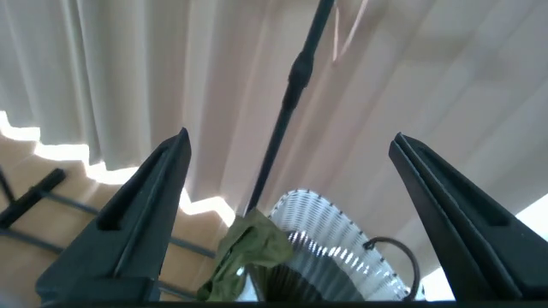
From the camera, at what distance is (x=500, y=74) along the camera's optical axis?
2.188ft

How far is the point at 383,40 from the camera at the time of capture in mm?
688

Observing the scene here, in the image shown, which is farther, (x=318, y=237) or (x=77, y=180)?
(x=77, y=180)

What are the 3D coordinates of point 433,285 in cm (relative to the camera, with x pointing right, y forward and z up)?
(58.8, 101.3, -47.9)

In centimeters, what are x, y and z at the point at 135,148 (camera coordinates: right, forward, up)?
(-51.1, 103.9, 2.3)

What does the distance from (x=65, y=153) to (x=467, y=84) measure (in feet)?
4.46

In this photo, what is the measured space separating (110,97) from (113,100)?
1.4 cm

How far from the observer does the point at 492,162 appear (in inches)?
29.69

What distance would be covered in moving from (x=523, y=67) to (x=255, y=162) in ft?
2.53

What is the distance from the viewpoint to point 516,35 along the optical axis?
0.63 m

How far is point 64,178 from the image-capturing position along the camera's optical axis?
1.02 m

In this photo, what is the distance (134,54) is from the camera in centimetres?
80.8

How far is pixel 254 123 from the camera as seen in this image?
2.942ft

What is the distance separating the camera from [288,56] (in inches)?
29.31

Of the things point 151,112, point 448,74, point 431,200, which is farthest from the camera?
point 151,112

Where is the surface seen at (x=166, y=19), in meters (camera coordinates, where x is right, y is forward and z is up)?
(-0.281, 0.735, 0.359)

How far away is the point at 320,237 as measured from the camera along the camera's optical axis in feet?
2.49

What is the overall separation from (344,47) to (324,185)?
47.8 cm

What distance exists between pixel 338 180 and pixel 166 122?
624mm

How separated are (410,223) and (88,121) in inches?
45.88

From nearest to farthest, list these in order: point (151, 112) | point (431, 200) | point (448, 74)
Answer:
point (431, 200), point (448, 74), point (151, 112)

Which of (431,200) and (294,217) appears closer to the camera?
(431,200)

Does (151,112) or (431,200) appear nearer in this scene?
(431,200)
